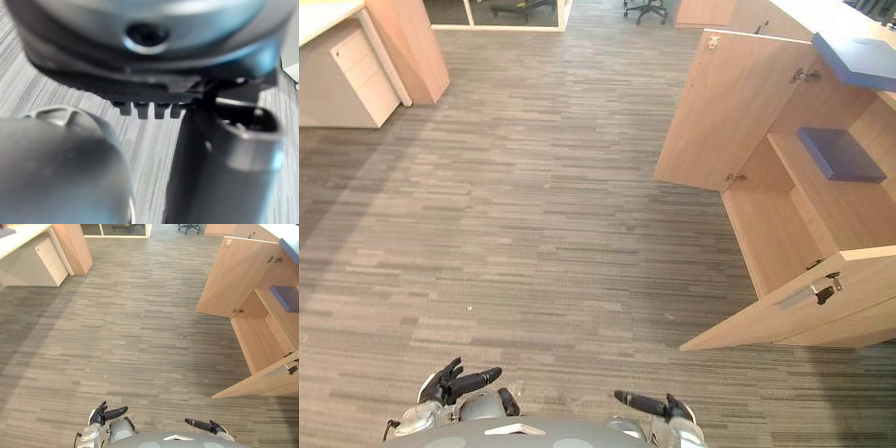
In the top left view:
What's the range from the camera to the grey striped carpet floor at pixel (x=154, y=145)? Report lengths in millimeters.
644
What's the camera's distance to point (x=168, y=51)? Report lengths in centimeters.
4.1
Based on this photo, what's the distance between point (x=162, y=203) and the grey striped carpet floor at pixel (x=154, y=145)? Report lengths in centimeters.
25.8
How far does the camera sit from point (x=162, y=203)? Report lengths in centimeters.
61.7
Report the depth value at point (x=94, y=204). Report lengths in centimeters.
12.9
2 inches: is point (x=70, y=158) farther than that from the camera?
Yes
